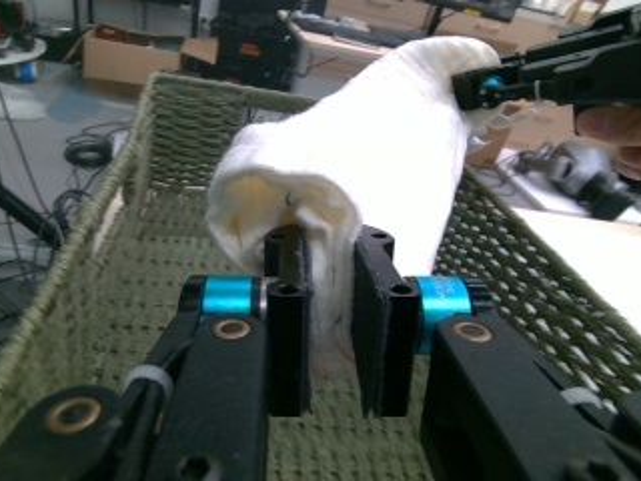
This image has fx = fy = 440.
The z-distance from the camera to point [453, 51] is 11 inches.
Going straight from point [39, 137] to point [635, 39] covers 85 inches.
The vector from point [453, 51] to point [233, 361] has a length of 11 inches.
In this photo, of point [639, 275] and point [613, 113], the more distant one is point [639, 275].
